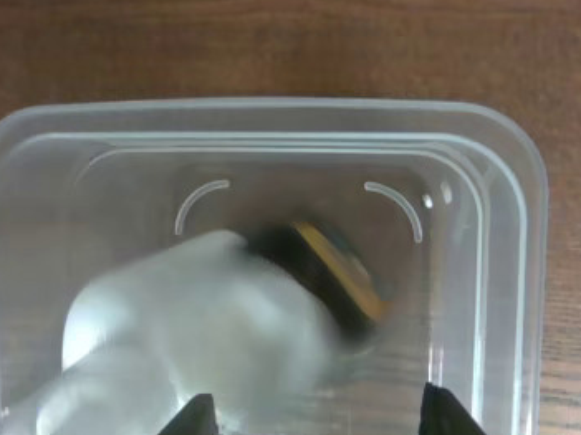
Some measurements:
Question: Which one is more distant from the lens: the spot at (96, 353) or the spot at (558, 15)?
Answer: The spot at (558, 15).

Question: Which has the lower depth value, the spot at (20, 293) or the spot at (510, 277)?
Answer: The spot at (510, 277).

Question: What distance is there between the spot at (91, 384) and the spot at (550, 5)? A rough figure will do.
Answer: 20 cm.

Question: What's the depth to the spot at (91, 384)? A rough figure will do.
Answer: 11 cm.

